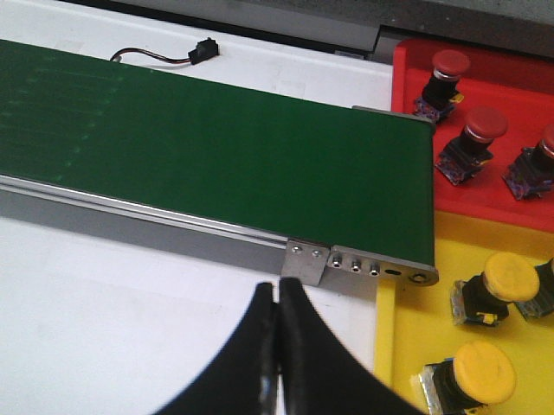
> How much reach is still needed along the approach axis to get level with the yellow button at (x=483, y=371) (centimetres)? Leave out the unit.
10.7
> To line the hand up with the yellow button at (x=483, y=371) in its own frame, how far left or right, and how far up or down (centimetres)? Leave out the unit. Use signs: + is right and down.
12.5, 12.0
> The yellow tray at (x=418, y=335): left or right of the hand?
right
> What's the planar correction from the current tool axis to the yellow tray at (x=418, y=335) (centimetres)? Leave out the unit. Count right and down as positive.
11.5, 15.6
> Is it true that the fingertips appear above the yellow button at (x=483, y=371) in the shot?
yes
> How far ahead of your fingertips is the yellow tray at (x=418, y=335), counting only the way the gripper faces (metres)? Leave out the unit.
0.187
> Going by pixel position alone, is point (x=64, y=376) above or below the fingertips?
below
